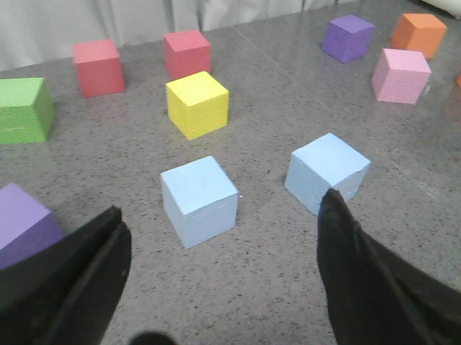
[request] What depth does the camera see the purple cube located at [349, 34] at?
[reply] 61 centimeters.
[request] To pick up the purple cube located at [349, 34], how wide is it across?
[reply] 8 centimeters.
